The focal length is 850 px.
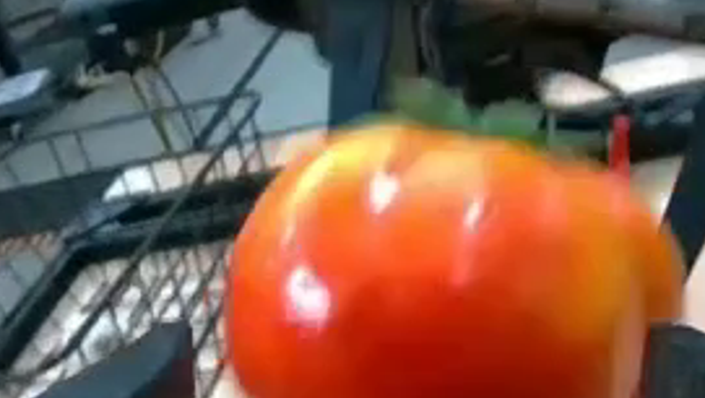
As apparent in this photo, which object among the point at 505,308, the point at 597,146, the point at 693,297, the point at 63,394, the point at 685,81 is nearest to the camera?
the point at 63,394

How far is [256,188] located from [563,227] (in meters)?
0.574

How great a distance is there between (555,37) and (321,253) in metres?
0.126

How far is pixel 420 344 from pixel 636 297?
0.119 ft

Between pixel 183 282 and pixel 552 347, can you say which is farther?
pixel 183 282

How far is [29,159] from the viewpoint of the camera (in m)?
3.538

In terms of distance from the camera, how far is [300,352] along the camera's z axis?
124 millimetres

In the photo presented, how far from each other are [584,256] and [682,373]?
0.094ft

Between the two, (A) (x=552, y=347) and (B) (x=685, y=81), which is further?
(B) (x=685, y=81)

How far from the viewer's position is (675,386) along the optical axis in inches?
3.81

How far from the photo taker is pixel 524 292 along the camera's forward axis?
117 millimetres

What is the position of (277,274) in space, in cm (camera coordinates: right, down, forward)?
(-1.1, 1.1, 12.8)

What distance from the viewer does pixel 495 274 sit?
4.60 inches

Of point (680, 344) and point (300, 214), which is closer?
point (680, 344)

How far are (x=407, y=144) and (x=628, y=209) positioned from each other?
0.123 ft

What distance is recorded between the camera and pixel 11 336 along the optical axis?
1.958ft

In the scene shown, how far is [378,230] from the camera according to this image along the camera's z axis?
0.400ft

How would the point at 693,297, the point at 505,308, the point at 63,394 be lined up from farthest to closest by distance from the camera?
the point at 693,297 → the point at 505,308 → the point at 63,394

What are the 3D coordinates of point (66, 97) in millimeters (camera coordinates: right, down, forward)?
(-1411, -498, 4143)

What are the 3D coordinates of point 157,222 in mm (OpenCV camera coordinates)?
(-162, 20, 699)

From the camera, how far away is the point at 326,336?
122 mm

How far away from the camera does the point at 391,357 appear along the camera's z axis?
11.8cm

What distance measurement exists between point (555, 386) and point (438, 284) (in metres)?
0.022
